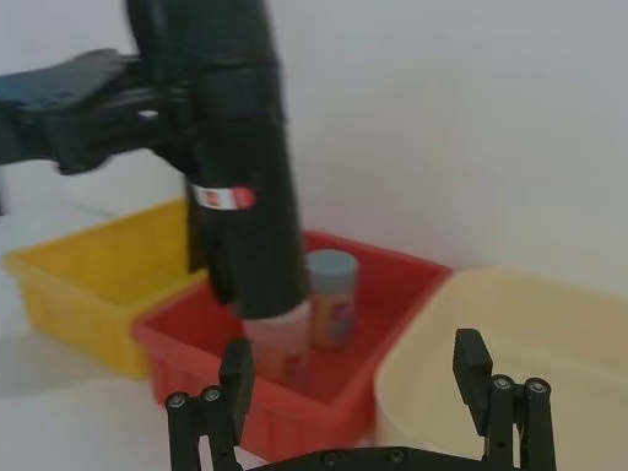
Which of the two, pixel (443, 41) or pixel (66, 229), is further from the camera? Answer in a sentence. Pixel (66, 229) is the farther one.
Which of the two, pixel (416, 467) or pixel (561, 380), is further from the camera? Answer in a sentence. Pixel (561, 380) is the farther one.
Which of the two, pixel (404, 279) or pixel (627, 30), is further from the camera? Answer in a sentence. Pixel (404, 279) is the farther one.
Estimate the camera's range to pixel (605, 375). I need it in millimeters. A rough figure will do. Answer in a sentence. Its depth is about 411 millimeters.
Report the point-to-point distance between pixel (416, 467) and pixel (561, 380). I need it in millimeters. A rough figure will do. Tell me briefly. Around 368 millimeters.
